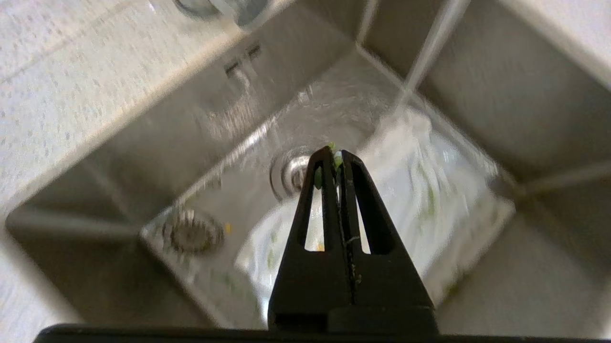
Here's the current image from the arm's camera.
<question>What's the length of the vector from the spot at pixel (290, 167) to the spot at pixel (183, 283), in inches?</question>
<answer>8.9 in</answer>
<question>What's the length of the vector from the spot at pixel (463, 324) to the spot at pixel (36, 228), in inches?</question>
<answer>19.1 in</answer>
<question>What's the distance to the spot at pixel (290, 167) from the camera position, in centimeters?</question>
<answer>48.2 cm</answer>
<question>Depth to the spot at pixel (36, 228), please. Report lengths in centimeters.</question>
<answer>25.2 cm</answer>
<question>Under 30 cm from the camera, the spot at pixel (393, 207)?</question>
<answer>no</answer>
